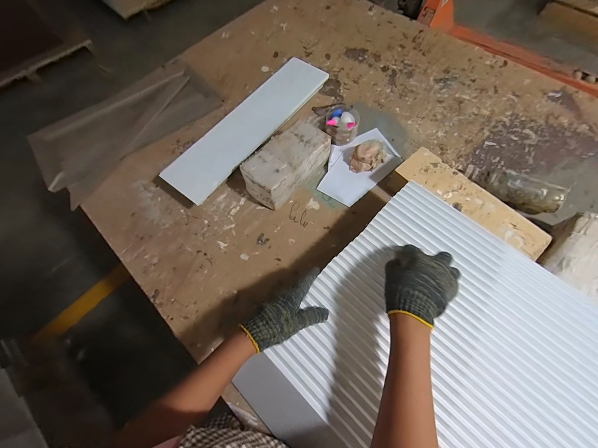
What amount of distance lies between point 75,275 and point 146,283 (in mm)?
1397

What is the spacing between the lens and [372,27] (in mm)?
931

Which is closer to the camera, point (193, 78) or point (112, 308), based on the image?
point (193, 78)

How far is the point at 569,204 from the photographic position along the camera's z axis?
2.091 ft

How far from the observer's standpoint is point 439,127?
75.2 centimetres

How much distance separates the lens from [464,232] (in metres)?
0.52

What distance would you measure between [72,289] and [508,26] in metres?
3.54

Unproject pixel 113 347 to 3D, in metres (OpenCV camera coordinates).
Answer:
(-0.989, 0.664, 1.369)

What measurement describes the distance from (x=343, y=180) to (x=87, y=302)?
1.52 metres

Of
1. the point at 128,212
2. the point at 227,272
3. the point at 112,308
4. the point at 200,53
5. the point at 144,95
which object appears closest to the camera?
the point at 227,272

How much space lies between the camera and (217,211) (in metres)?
0.67

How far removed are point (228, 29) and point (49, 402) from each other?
1630 millimetres

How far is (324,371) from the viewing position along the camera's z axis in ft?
1.38

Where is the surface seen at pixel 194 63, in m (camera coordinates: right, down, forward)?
(-0.358, -0.547, 0.883)

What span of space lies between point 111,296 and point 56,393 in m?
0.44

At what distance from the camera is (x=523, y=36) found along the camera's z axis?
6.275 ft

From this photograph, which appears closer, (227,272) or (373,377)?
(373,377)

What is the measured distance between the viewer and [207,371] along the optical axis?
1.234ft

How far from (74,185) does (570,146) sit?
1331 mm

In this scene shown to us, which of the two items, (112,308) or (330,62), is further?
(112,308)

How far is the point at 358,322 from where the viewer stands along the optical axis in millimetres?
455

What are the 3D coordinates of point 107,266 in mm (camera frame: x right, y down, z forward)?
(-1235, 276, 1657)

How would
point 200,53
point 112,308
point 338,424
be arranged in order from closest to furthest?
point 338,424 → point 200,53 → point 112,308
